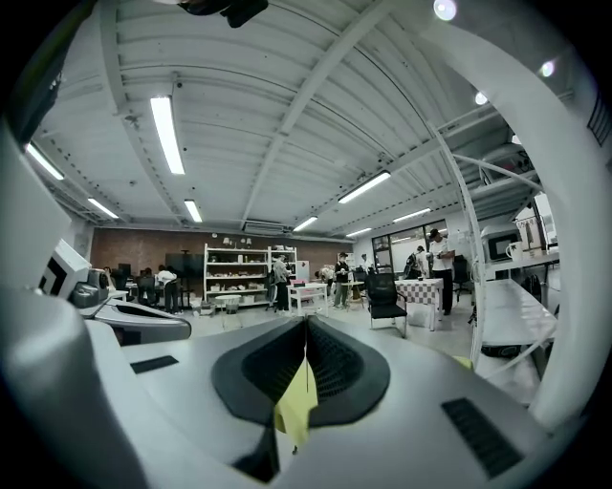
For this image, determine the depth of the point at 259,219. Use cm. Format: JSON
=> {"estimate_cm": 449.1}
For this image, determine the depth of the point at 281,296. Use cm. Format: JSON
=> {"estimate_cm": 339.2}
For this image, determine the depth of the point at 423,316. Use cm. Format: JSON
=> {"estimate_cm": 216.0}
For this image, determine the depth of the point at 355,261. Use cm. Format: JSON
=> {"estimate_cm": 534.1}
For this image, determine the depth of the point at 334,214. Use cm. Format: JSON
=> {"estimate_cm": 453.9}
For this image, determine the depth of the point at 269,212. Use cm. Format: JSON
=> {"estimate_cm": 407.6}
